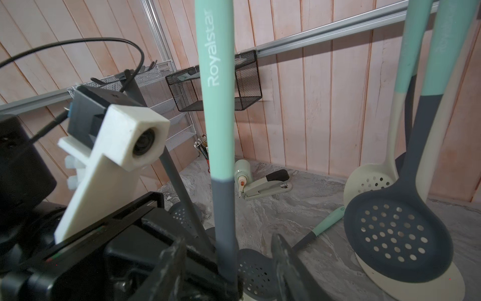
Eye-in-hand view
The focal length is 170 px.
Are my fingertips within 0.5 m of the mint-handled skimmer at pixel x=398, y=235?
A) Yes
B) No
A
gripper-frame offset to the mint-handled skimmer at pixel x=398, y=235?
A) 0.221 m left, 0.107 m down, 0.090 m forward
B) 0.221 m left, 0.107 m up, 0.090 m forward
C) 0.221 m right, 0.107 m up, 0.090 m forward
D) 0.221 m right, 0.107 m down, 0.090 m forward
D
